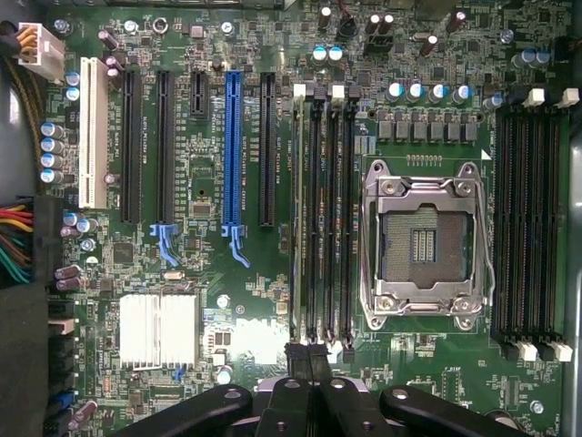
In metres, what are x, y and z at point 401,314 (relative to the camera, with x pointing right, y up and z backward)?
(0.067, -0.055, -0.215)

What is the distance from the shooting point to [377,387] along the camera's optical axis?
221mm

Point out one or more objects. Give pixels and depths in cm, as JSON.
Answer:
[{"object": "processor socket", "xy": [424, 242], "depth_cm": 21.7}, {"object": "motherboard", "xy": [226, 300], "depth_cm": 21.9}]

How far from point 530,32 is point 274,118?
168 mm

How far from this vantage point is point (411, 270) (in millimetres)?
217

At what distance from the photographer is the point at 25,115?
0.21 metres

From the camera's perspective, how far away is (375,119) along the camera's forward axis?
0.22 meters

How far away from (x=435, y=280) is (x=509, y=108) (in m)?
0.11

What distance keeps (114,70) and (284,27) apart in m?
0.10

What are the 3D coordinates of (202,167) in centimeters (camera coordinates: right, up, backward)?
(-5.4, 3.4, -21.8)

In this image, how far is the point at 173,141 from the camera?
216 millimetres

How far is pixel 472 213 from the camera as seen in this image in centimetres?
21.4

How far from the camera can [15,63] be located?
0.20 meters

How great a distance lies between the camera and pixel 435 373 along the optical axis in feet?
0.72

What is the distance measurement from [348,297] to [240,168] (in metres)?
0.10
